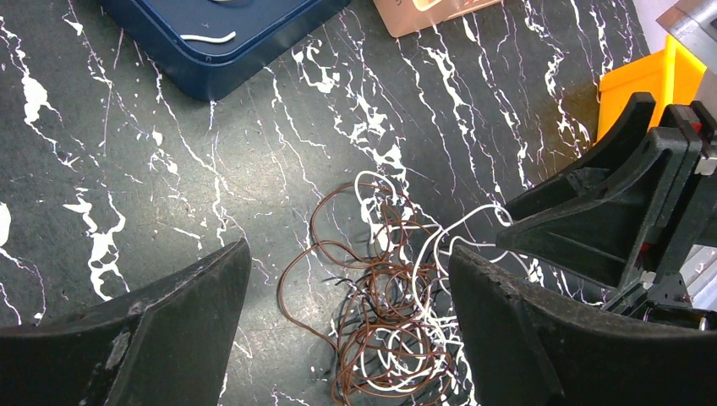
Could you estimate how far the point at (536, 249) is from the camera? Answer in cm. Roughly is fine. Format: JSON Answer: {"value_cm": 25}
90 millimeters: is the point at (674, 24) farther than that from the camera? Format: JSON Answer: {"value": true}
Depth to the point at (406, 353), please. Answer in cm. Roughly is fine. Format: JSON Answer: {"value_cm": 29}
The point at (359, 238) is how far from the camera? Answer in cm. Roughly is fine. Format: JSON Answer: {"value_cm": 30}
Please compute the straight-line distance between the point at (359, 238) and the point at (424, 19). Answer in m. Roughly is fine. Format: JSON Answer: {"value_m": 0.20}
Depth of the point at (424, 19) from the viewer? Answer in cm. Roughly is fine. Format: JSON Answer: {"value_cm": 32}
